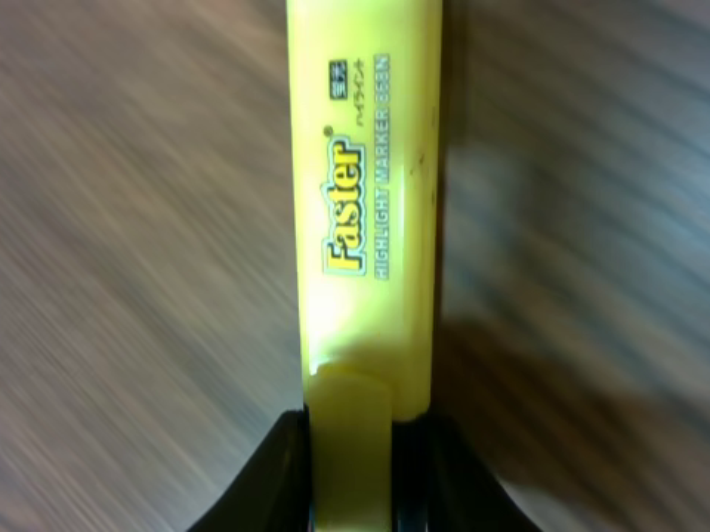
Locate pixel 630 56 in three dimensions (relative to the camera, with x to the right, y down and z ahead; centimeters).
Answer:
(4.3, -3.3, 7.2)

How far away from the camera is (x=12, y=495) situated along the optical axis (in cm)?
15.3

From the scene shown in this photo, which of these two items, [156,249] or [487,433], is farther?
[156,249]

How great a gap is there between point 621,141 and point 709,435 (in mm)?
52

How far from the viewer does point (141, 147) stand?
0.109m

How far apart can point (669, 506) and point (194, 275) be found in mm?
105

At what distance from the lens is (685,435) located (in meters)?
0.080

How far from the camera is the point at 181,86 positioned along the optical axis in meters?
0.102

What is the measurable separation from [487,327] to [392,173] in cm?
3.6

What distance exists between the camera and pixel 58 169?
0.119m

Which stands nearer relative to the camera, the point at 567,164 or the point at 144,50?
the point at 567,164

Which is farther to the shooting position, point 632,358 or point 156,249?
point 156,249

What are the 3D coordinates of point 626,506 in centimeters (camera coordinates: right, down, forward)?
(5.0, 4.4, 8.6)

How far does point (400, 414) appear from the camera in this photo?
78 millimetres

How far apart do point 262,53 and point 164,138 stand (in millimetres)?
30

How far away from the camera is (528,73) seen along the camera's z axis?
0.078 m

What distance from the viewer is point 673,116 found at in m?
0.072
